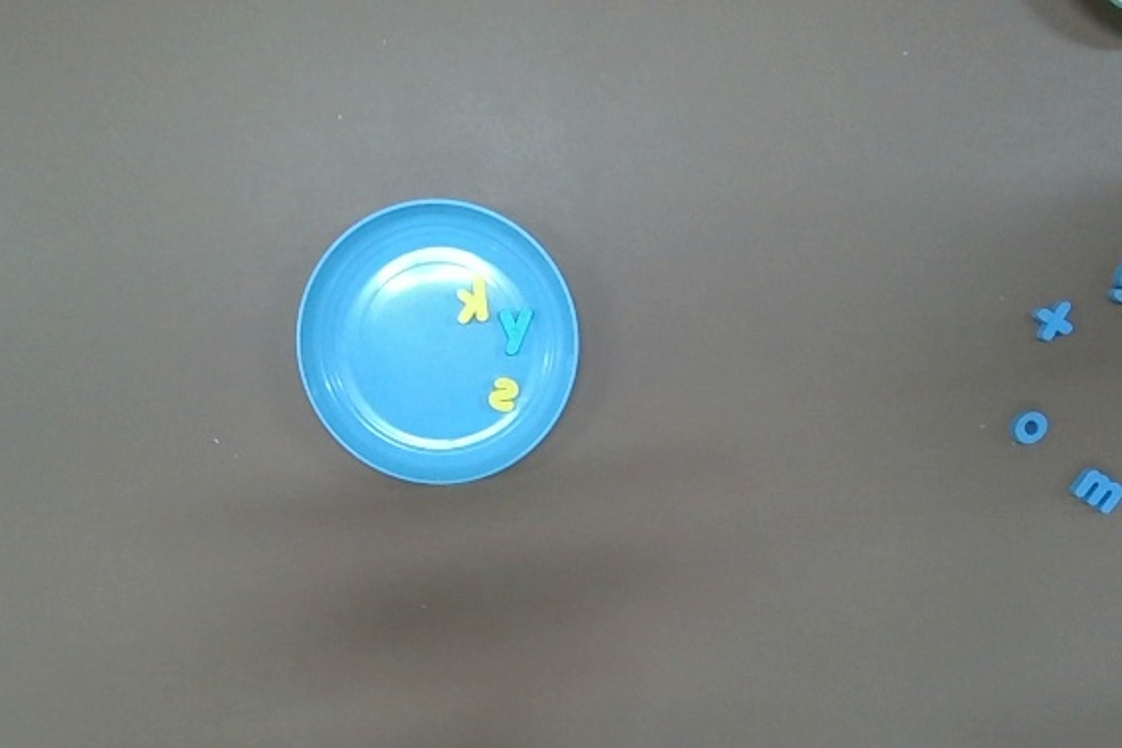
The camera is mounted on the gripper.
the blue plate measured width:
7.8 inches
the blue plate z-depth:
21.8 inches
